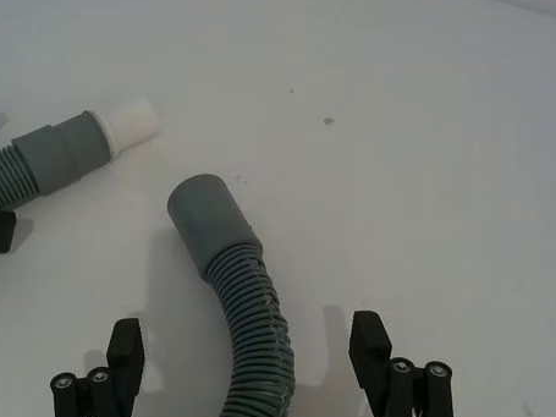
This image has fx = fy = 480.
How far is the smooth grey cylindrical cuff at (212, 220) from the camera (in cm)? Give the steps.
True span ≈ 2.3 cm
Edges: (181, 236), (238, 207)
Apparent span = √((238 − 181)² + (236 − 207)²) = 64 px
Distance from the camera = focal length × true span / apparent span = 480 × 2.3 / 64 = 17.2 cm
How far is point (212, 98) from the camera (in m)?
0.227
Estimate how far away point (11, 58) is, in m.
0.243
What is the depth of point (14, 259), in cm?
19.0
